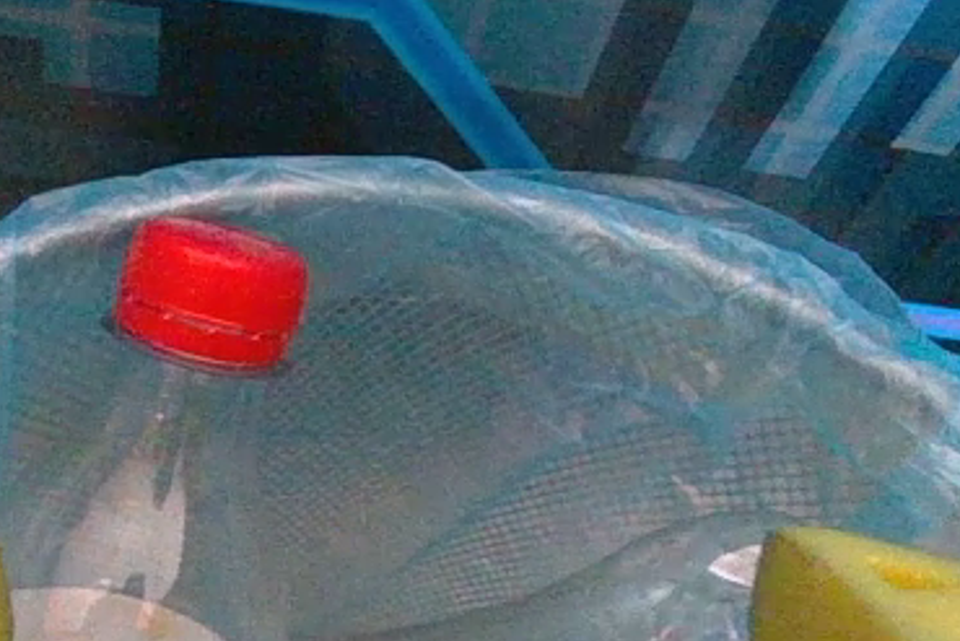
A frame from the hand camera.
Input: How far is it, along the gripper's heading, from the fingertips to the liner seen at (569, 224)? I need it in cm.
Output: 10.5
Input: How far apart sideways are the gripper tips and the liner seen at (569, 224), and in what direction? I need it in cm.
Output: 3.7 right
